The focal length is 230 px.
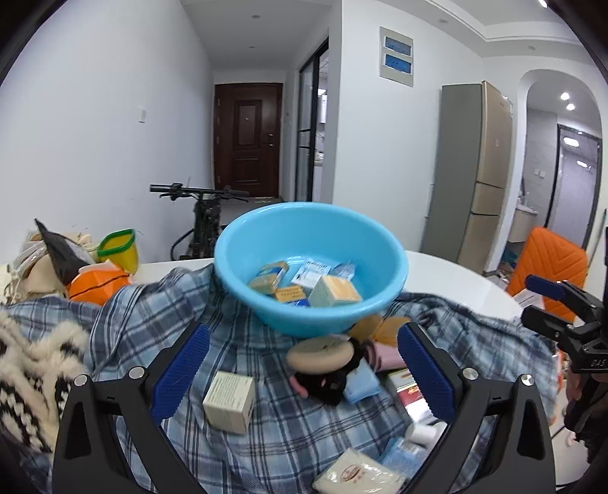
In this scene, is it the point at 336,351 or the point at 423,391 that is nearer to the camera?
the point at 423,391

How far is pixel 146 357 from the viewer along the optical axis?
0.657 feet

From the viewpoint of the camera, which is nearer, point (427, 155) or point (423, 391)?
point (423, 391)

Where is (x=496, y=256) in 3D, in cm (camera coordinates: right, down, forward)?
(203.0, -0.3, 184.5)

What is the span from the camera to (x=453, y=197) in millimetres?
1589

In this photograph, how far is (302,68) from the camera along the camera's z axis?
235.7 cm

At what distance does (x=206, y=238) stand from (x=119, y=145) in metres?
0.847

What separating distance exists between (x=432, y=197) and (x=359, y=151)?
83.2 centimetres

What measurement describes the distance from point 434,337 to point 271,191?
4.228 meters

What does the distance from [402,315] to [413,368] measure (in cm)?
29.8

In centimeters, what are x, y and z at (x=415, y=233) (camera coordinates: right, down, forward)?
(104.4, -21.6, 200.7)

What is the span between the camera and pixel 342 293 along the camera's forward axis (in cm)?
35.0

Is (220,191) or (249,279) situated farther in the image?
(220,191)

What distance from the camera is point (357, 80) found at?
1295mm

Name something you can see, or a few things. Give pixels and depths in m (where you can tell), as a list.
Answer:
- blue plaid cloth (160, 315): 0.233 m
- black bag (61, 255)
- round puff (318, 353): 0.259 m
- cream box (229, 395): 0.198 m
- bicycle (205, 217)
- light blue basin (310, 266): 0.468 m

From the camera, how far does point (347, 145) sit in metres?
1.522

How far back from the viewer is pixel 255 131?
3627mm

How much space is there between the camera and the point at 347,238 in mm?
479
